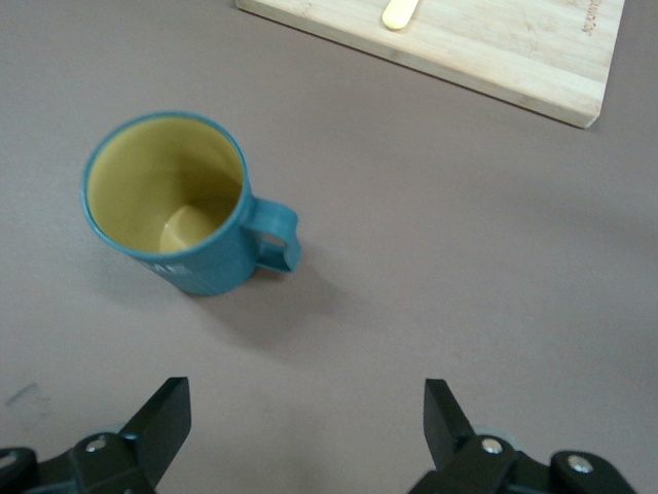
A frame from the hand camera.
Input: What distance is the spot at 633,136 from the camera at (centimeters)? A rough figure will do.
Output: Roughly 34 centimetres.
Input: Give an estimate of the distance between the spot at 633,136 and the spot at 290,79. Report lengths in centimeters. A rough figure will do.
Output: Best guess: 30 centimetres.
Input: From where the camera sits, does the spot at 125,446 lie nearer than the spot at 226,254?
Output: yes
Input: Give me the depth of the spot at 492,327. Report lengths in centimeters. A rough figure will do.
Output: Estimated at 28 centimetres.
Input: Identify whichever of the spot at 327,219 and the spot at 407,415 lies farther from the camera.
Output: The spot at 327,219, it's more distant.
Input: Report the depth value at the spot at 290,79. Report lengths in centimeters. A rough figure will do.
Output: It's 34 centimetres away.
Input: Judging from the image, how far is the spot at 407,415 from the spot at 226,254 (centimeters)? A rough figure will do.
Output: 15 centimetres or so.
